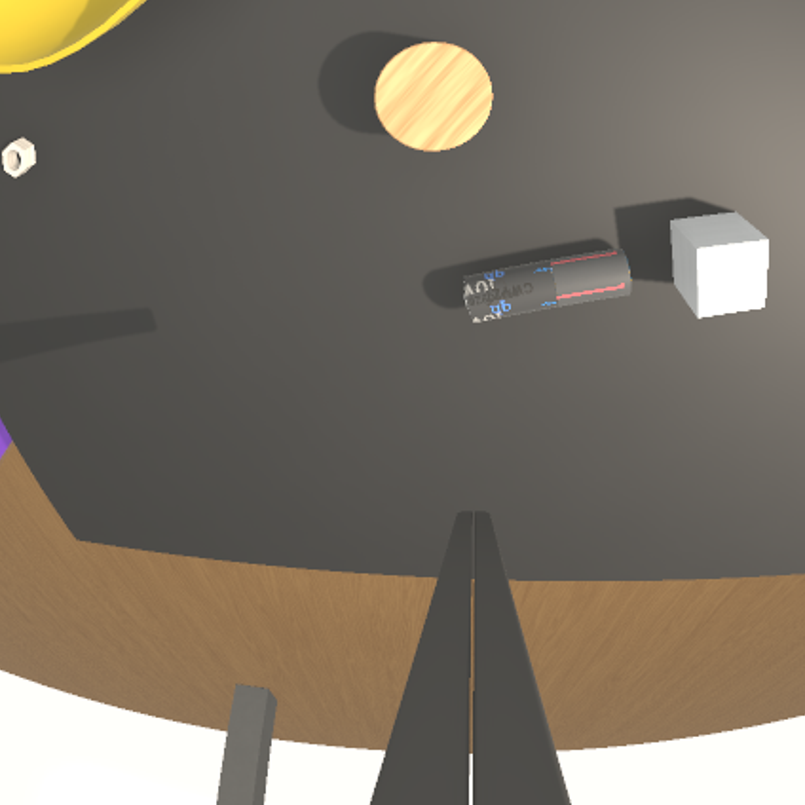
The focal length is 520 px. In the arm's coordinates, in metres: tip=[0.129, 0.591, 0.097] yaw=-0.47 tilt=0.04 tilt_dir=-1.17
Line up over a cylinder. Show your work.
Cylinder: pixel (433, 95)
Going straight down, the gripper lands at: (469, 308)
Gap right in the image ≈ -0.013 m
Gap up in the image ≈ 0.093 m
Image right, in the arm's axes = (cos(yaw), sin(yaw)) = (cos(-0.47), sin(-0.47)) = (0.892, -0.453)
Image up, in the arm's axes = (-sin(yaw), cos(yaw)) = (0.453, 0.892)
Move = gap right * image right + gap up * image up = -0.013 * (0.892, -0.453) + 0.093 * (0.453, 0.892) = (0.031, 0.089) m
New position = tip + move = (0.129, 0.591) + (0.031, 0.089) = (0.160, 0.680) m
Distance to move = sqrt(0.031^2 + 0.089^2) = 0.094 m
Lined up before the move (within 0.02 m)? 0.094 >= 0.02, so no
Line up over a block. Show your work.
Block: pixel (720, 262)
Going straight down, the gripper lands at: (469, 308)
Gap right in the image ≈ 0.100 m
Gap up in the image ≈ 0.037 m
Image right, in the arm's axes = (cos(yaw), sin(yaw)) = (cos(-0.47), sin(-0.47)) = (0.892, -0.453)
Image up, in the arm's axes = (-sin(yaw), cos(yaw)) = (0.453, 0.892)
Move = gap right * image right + gap up * image up = 0.100 * (0.892, -0.453) + 0.037 * (0.453, 0.892) = (0.106, -0.012) m
New position = tip + move = (0.129, 0.591) + (0.106, -0.012) = (0.235, 0.579) m
Distance to move = sqrt(0.106^2 + (-0.012)^2) = 0.107 m
Lined up before the move (within 0.02 m)? 0.107 >= 0.02, so no
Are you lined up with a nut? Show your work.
Nut: pixel (14, 162)
Going straight down, the gripper lands at: (469, 308)
Gap right in the image ≈ -0.221 m
Gap up in the image ≈ 0.102 m
Image right, in the arm's axes = (cos(yaw), sin(yaw)) = (cos(-0.47), sin(-0.47)) = (0.892, -0.453)
Image up, in the arm's axes = (-sin(yaw), cos(yaw)) = (0.453, 0.892)
Move = gap right * image right + gap up * image up = -0.221 * (0.892, -0.453) + 0.102 * (0.453, 0.892) = (-0.151, 0.191) m
New position = tip + move = (0.129, 0.591) + (-0.151, 0.191) = (-0.022, 0.782) m
Distance to move = sqrt((-0.151)^2 + 0.191^2) = 0.243 m
Lined up (within 0.02 m)? 0.243 >= 0.02, so no
